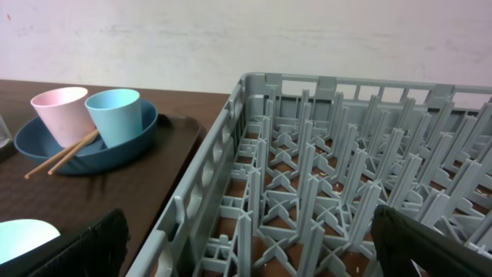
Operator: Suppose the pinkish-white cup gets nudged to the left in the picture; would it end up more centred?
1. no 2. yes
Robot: 1
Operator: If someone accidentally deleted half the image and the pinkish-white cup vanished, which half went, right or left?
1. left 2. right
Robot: 1
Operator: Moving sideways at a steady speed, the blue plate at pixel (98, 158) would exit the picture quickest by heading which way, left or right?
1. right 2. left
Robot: 2
